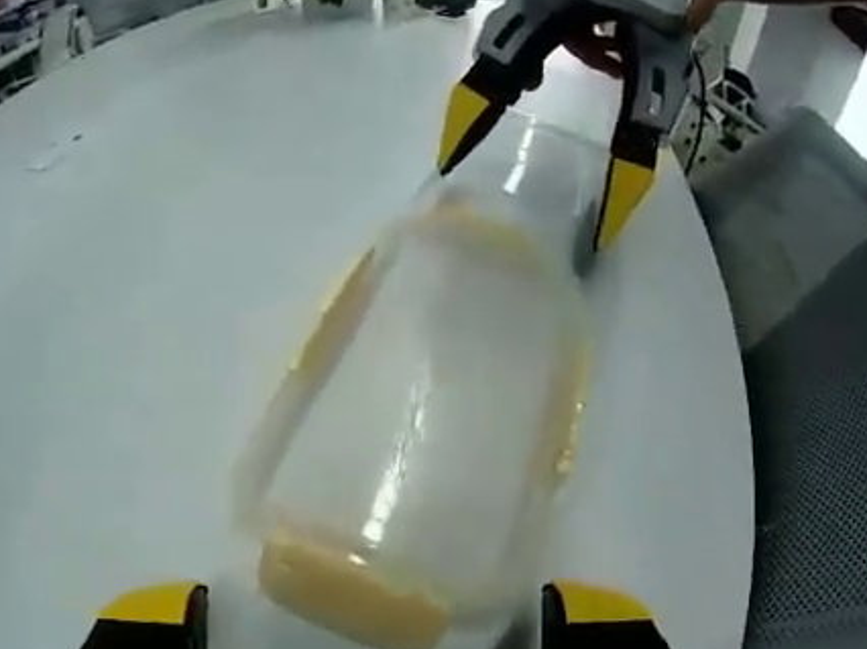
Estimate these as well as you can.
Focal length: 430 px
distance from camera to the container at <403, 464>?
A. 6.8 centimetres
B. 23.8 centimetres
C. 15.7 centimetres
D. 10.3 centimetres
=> C
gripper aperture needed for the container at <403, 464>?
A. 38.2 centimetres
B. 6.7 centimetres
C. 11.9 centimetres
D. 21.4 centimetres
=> C
